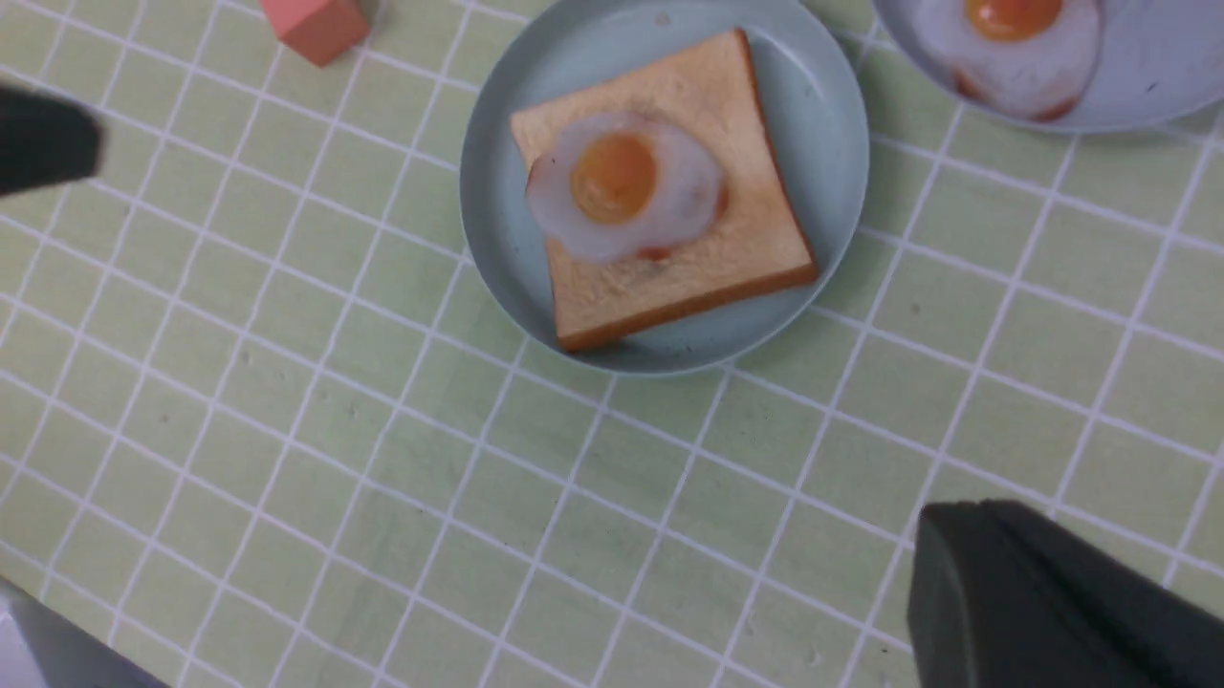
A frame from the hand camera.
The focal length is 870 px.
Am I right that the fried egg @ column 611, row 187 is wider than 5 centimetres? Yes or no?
Yes.
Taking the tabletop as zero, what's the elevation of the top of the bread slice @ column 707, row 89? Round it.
It reaches 3 centimetres.
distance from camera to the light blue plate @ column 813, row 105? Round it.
That's 39 centimetres.
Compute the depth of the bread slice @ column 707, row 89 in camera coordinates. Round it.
Looks like 38 centimetres.
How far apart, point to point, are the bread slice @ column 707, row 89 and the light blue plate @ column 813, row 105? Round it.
Straight line: 5 centimetres.
